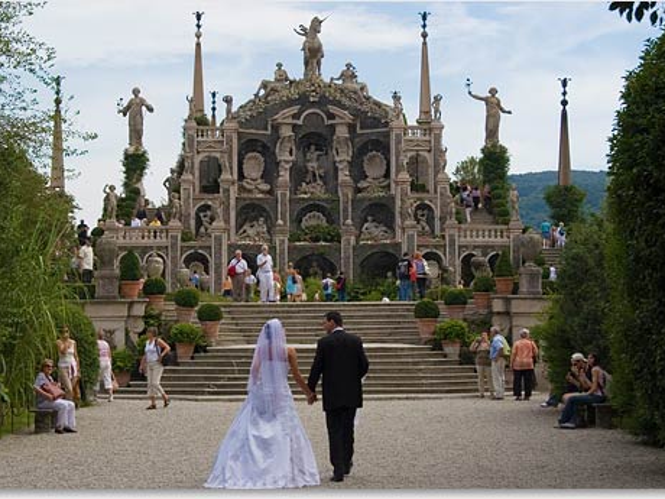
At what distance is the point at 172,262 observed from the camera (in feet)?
191

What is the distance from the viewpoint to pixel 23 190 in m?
21.4

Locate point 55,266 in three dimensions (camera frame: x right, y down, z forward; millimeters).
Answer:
(-4215, 264, 22114)

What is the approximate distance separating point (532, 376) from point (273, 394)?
14.3 metres

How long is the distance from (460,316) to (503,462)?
17.8 m

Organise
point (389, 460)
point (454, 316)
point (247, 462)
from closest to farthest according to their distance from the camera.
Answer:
1. point (247, 462)
2. point (389, 460)
3. point (454, 316)

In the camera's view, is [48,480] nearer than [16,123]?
Yes

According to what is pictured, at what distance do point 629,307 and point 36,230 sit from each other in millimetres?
8899

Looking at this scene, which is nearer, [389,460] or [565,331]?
[389,460]

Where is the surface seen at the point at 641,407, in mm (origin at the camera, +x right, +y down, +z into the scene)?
(3557, 1816, 16731)

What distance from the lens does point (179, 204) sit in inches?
2483

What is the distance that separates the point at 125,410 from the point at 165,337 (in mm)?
6754

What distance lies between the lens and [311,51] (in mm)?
69814

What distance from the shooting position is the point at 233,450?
13.6m

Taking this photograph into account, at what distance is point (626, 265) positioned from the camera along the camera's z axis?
52.6ft

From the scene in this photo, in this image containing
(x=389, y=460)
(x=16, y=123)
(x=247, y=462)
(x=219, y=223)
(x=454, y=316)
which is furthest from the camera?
(x=219, y=223)

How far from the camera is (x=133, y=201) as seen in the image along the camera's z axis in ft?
214

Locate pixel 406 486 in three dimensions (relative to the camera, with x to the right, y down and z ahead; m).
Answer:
(0.69, 2.20, 13.48)

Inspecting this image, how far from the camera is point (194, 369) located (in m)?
29.2

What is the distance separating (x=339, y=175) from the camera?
65750mm

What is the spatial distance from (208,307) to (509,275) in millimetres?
6846

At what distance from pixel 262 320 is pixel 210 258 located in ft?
81.3

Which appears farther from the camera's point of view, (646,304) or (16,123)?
(16,123)
